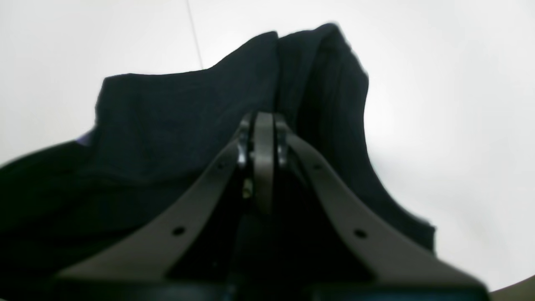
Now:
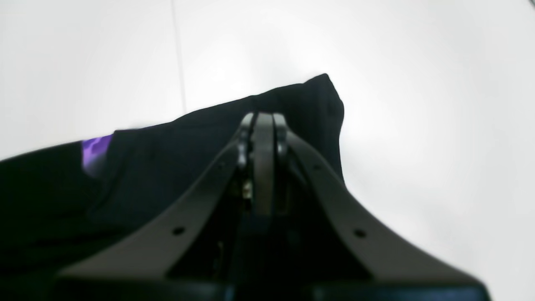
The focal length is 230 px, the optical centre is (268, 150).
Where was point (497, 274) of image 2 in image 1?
out of view
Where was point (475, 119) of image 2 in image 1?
out of view
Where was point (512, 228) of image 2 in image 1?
out of view
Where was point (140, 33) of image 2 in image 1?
out of view
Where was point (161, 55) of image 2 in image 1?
out of view
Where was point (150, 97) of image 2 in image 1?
out of view
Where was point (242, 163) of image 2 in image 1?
on the gripper
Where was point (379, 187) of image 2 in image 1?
[410, 52]
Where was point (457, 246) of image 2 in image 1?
[503, 108]
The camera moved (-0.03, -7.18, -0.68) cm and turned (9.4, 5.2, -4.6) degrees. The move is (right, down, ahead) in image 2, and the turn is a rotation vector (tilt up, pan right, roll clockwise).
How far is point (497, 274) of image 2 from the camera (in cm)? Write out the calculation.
Match in image 1: out of view, so can't triangulate
Estimated depth ≈ 19.1 cm
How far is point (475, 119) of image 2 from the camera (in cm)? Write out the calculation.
Match in image 1: out of view, so can't triangulate
Estimated depth ≈ 21.1 cm
